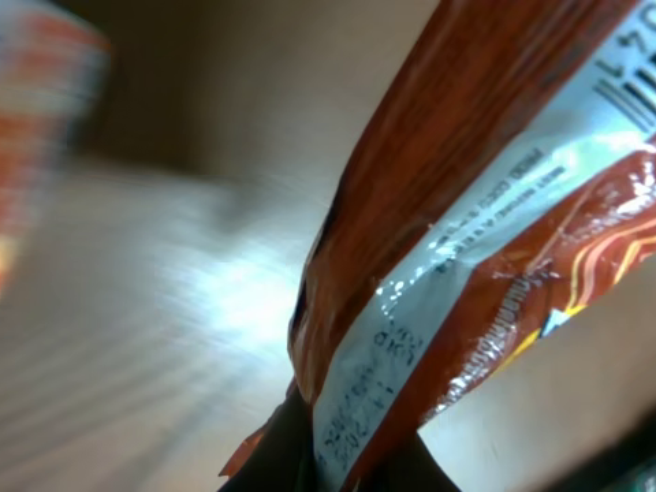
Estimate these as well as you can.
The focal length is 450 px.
Q: How far away from the viewer does point (x=7, y=88) sit (inches)? A rough figure will do.
A: 4 in
Q: Say the depth of point (x=327, y=383). (Unit: inches) A rough figure will do.
A: 3 in
Q: Is point (x=565, y=436) further away from the camera than point (x=256, y=264)? (yes/no)
A: yes
Q: Okay, point (x=45, y=88) versus point (x=386, y=202): which one's closer to the camera?
A: point (x=386, y=202)
